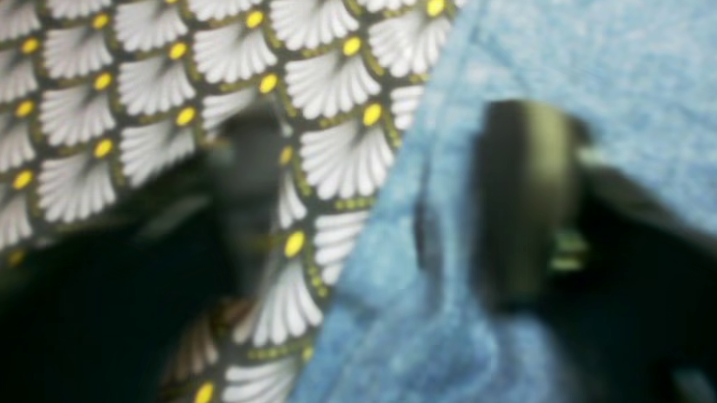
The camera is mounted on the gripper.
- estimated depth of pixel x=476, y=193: 11.5 centimetres
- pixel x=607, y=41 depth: 12.1 centimetres
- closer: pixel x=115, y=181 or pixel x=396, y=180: Pixel x=396, y=180
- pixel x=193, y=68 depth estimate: 15.7 centimetres
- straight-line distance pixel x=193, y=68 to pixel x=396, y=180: 8.2 centimetres
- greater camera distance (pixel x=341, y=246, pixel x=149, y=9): Pixel x=149, y=9
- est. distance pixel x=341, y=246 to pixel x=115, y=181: 7.7 centimetres
